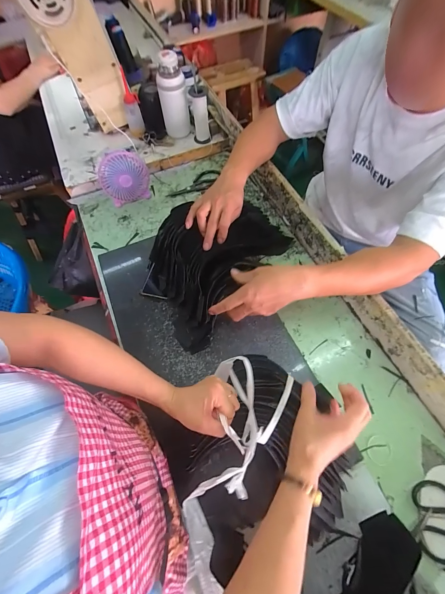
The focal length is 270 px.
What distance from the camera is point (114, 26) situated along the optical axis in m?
0.763

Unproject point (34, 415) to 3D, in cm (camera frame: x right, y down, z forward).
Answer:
(-14.6, 9.1, 20.9)

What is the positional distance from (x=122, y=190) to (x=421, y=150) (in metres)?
0.725

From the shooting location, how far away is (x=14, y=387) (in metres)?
0.214

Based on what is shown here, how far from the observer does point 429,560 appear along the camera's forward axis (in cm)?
42.0

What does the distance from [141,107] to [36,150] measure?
639mm

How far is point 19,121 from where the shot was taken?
115.1 cm

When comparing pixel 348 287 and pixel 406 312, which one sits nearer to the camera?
pixel 348 287

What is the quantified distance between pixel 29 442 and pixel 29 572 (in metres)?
0.069

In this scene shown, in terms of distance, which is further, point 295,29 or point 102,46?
point 295,29

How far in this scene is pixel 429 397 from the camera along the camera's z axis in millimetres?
512

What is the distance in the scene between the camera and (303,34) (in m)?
1.847

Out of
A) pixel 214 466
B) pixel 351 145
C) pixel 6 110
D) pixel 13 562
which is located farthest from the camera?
pixel 6 110

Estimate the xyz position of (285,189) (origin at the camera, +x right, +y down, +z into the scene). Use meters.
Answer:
(0.162, -0.276, 0.692)

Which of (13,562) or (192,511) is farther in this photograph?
(192,511)

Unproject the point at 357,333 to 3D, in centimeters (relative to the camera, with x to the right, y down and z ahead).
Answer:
(30.6, 8.2, 60.9)

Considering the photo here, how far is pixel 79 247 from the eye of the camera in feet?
2.661

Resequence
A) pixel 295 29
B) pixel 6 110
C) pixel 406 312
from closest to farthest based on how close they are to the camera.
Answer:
1. pixel 406 312
2. pixel 6 110
3. pixel 295 29

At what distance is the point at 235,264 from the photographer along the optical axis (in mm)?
587

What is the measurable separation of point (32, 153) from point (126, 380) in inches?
51.04

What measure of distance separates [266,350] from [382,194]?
0.488 m

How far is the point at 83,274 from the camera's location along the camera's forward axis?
852 mm

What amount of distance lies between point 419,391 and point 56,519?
1.992ft
